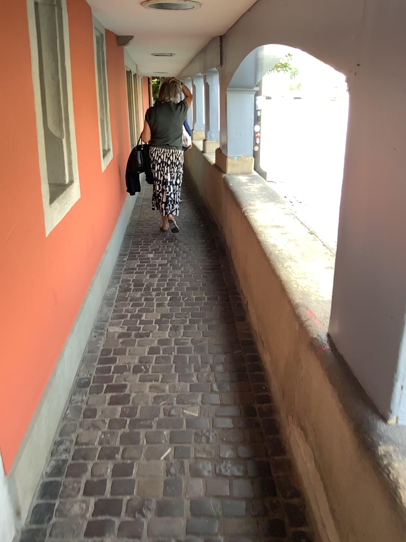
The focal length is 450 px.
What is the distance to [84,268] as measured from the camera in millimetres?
2951

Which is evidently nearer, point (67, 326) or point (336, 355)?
point (336, 355)

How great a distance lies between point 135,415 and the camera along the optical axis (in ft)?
7.23

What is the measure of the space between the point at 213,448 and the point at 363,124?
4.80 feet

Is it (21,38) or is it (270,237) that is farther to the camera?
(270,237)

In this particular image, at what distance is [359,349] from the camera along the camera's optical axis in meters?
1.34

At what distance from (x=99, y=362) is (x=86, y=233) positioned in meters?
0.89

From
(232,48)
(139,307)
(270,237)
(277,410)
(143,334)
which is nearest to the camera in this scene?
(277,410)

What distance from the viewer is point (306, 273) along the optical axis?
86.3 inches

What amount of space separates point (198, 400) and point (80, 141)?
5.62ft

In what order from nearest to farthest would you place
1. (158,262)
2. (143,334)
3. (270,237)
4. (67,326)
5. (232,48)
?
(67,326), (270,237), (143,334), (232,48), (158,262)

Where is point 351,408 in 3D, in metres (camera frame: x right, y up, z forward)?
(0.42, -0.41, 1.29)

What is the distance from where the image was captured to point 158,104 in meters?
4.77

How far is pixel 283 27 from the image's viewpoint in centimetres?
217

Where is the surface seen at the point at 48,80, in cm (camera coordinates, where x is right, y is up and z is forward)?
(-69, 83, 204)

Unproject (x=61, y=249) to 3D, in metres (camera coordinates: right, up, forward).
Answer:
(-0.72, 0.08, 2.32)

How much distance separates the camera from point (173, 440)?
6.70ft

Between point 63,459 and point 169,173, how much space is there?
3.55m

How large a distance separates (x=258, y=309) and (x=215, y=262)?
1699mm

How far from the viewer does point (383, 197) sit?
3.69ft

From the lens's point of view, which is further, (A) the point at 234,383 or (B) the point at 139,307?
(B) the point at 139,307

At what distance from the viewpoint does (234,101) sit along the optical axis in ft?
15.9

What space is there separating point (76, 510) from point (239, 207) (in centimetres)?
268
